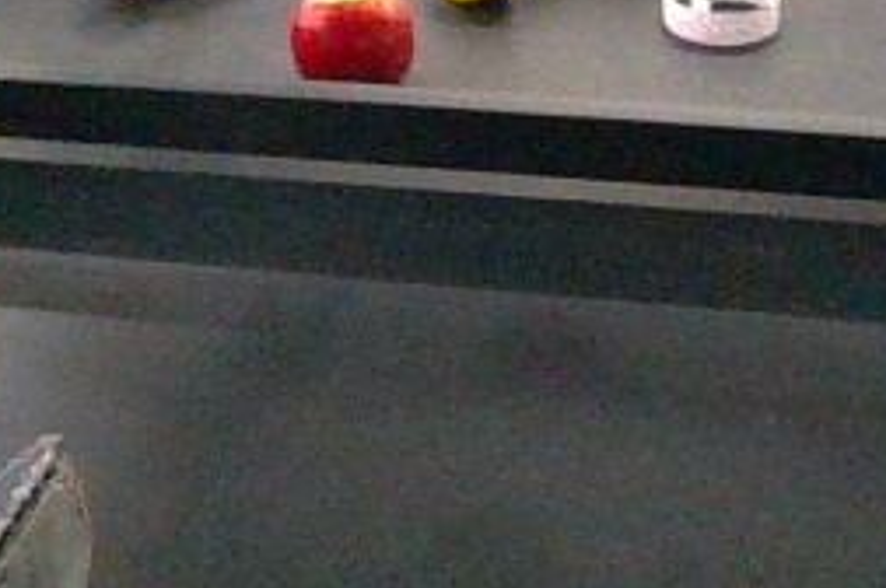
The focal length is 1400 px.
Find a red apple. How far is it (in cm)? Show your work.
Location: (351, 22)
Edges: (292, 29), (414, 29)
Size in the image = 414 - 292 = 122 px
Real size ≈ 9.4 cm
Distance from the camera = focal length · real size / size in the image = 1400 · 9.4 / 122 = 107.9 cm
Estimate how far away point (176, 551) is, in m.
0.677
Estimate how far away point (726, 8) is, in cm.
116.1
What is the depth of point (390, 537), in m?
0.681
